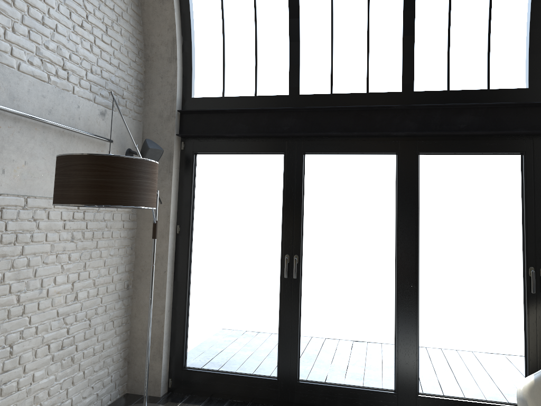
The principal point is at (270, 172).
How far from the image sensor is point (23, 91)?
301cm

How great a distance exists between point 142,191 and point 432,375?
411cm

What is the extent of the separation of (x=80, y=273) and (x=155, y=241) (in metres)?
0.65

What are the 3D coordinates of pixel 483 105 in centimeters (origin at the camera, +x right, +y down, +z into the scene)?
(177, -56, 390)

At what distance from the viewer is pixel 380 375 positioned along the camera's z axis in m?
5.01

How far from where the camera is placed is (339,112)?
4.20m

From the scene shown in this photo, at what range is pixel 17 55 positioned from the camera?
2956 millimetres

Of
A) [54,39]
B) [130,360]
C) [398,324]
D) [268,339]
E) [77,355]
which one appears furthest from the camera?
[268,339]

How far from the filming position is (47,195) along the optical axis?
3.24m

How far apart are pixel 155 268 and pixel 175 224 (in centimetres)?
45

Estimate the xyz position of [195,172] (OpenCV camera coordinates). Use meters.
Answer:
(-0.73, -0.01, 4.52)

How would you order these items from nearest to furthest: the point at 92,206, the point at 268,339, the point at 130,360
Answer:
the point at 92,206, the point at 130,360, the point at 268,339

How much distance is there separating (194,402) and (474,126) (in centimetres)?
339

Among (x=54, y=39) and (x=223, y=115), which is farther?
(x=223, y=115)

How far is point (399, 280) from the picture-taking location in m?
3.97

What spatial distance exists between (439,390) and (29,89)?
14.7ft

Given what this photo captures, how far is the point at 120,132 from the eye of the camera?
13.6 feet

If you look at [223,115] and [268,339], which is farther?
[268,339]

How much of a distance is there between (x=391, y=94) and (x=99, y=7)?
101 inches

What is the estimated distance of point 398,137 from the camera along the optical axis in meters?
4.11

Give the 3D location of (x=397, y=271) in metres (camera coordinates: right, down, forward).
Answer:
(1.08, 0.84, 3.99)

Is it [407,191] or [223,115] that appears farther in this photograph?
[223,115]

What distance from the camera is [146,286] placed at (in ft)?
14.3
